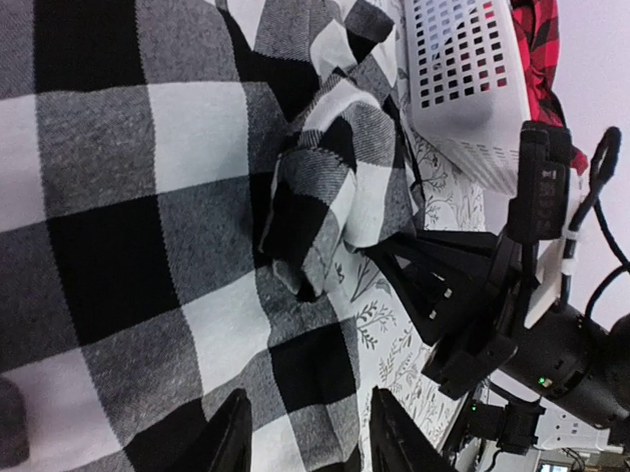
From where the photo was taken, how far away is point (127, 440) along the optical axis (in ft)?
0.300

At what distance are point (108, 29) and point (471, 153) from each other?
28.3 centimetres

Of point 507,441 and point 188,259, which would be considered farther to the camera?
point 507,441

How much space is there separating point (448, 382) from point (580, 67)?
55.6cm

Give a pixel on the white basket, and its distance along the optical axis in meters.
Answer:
[454, 85], 0.232 meters

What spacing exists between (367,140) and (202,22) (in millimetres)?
83

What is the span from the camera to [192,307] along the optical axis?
0.115m

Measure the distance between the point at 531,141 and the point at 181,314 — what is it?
0.487 ft

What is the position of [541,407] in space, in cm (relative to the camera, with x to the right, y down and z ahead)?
(34.4, 26.2, 39.6)

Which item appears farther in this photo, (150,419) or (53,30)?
(150,419)

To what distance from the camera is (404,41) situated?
278 millimetres

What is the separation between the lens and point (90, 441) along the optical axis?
0.081 m

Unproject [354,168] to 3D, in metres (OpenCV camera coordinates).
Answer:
(0.015, -0.025, 0.125)

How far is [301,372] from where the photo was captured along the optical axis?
6.19 inches

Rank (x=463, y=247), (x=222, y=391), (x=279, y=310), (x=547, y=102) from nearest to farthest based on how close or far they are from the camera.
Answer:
(x=222, y=391) < (x=279, y=310) < (x=463, y=247) < (x=547, y=102)

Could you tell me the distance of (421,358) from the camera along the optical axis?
0.313 m

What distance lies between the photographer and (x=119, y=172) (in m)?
0.096

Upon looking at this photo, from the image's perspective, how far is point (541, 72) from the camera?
341 mm
